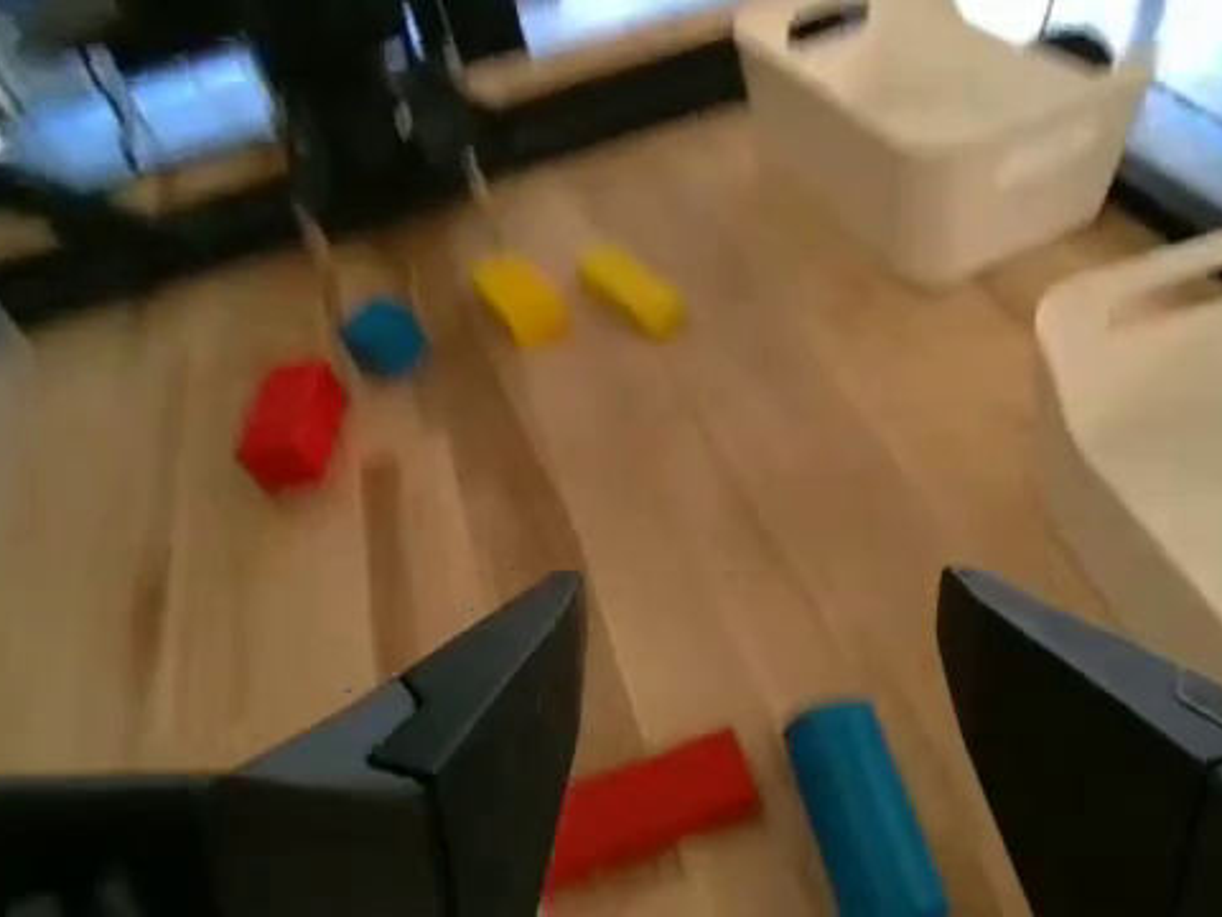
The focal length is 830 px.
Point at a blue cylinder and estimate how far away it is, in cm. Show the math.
Position in the image: (861, 813)
Endpoints: (815, 832), (907, 802)
Apparent size = √((907 − 815)² + (832 − 802)²) = 97 px
Actual size ≈ 2.8 cm
Depth = focal length × actual size / apparent size = 830 × 2.8 / 97 = 24.0 cm
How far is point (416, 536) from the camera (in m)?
0.357
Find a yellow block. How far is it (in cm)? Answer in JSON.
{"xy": [622, 281], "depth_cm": 43.5}
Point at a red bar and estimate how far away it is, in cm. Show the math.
Position in the image: (681, 793)
Endpoints: (626, 768), (656, 852)
Apparent size = √((656 − 626)² + (852 − 768)²) = 89 px
Actual size ≈ 2.6 cm
Depth = focal length × actual size / apparent size = 830 × 2.6 / 89 = 24.2 cm
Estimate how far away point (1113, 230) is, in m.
0.423
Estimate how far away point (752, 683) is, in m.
0.292
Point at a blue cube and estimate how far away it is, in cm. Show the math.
Position in the image: (385, 342)
Endpoints: (359, 308), (410, 368)
Apparent size = √((410 − 359)² + (368 − 308)²) = 79 px
Actual size ≈ 3.9 cm
Depth = focal length × actual size / apparent size = 830 × 3.9 / 79 = 41.0 cm
